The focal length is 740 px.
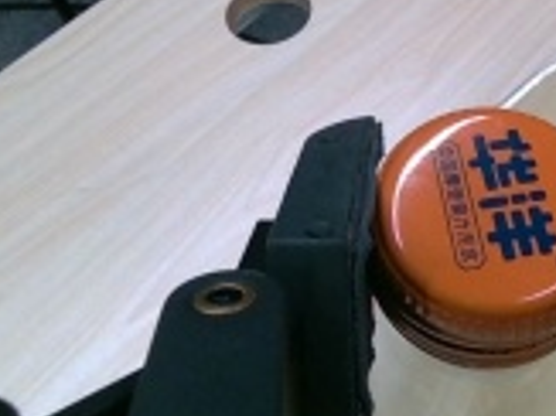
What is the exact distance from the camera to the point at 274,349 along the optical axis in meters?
0.066

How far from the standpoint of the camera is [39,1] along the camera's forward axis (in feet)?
4.542

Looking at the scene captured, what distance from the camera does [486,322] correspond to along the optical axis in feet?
0.260

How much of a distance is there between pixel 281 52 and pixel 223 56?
0.107 feet

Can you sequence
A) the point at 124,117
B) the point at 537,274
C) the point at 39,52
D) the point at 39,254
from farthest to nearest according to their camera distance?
the point at 39,52
the point at 124,117
the point at 39,254
the point at 537,274

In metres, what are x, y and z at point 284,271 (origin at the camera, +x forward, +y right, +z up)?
(0.079, 0.001, -0.006)

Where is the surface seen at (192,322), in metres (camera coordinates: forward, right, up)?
(0.071, -0.007, -0.010)

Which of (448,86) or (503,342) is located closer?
(503,342)

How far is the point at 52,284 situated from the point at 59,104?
0.106 m

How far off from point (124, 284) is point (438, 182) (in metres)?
0.294

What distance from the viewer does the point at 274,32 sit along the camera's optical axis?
42.8 centimetres

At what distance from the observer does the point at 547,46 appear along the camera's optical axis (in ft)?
1.268

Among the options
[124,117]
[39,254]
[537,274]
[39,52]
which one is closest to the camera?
[537,274]

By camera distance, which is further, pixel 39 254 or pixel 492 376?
pixel 39 254

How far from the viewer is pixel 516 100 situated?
0.677 ft

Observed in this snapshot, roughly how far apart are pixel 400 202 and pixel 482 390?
0.088 ft

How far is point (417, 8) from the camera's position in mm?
415

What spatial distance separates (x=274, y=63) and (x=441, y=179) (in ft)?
1.102

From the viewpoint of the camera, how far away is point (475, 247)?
0.269ft

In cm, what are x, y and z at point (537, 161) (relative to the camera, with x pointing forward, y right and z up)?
(8.6, 3.2, 0.5)

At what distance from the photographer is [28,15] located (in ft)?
4.508
